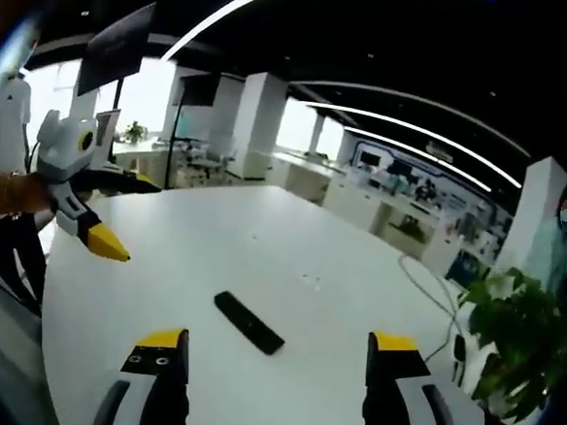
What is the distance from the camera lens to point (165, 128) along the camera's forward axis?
10.302 ft

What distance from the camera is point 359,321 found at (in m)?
0.369

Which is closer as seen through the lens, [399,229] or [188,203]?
[188,203]

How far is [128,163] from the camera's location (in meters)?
1.498

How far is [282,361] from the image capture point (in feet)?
0.828

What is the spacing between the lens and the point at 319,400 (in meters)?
0.195

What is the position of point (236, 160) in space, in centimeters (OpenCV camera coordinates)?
(-94.1, -106.4, 399.3)

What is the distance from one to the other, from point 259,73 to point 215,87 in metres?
2.544

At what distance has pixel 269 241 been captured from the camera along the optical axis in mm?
595

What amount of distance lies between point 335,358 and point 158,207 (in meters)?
0.669

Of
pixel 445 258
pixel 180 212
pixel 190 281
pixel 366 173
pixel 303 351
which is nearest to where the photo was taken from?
pixel 303 351

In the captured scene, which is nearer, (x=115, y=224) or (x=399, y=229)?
(x=115, y=224)

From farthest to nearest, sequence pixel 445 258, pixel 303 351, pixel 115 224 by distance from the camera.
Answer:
pixel 445 258 > pixel 115 224 > pixel 303 351

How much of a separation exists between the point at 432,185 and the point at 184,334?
5466mm

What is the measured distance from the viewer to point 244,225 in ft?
2.121

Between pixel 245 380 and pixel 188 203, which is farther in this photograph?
pixel 188 203

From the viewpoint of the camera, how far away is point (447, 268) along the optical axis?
1801 mm

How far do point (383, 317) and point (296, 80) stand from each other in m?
4.416

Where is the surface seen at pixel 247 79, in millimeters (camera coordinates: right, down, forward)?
(-735, -2866, 3648)

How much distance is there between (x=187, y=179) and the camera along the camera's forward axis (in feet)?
8.047

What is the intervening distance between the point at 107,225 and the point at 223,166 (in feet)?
9.127

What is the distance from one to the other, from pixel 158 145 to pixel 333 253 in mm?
2303

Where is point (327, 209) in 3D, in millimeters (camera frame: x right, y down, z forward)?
(610, -51, 2796)
